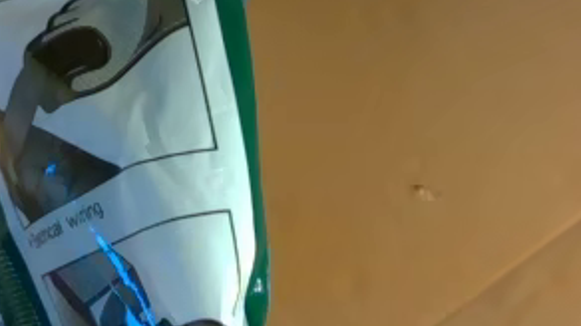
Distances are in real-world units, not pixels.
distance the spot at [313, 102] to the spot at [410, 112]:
0.087 m
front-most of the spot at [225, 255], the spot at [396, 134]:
the spot at [225, 255]
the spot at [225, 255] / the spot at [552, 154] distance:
0.529 m
